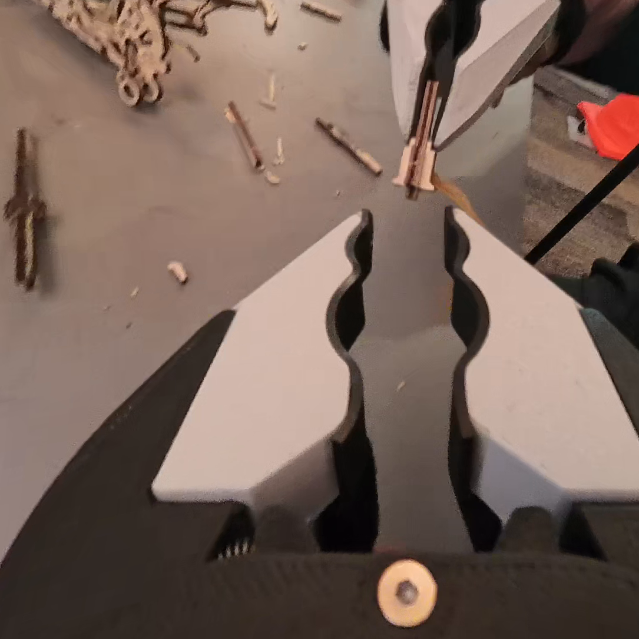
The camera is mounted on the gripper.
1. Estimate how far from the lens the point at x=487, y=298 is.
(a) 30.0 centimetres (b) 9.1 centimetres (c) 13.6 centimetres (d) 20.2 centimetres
(b)
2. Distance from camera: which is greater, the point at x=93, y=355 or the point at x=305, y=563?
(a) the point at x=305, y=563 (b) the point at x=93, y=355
(b)
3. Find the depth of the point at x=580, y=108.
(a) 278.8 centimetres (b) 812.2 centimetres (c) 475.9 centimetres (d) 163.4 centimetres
(d)
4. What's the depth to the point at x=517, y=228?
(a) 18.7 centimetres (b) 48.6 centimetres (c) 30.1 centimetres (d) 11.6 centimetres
(c)
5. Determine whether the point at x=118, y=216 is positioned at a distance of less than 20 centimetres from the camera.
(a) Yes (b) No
(b)
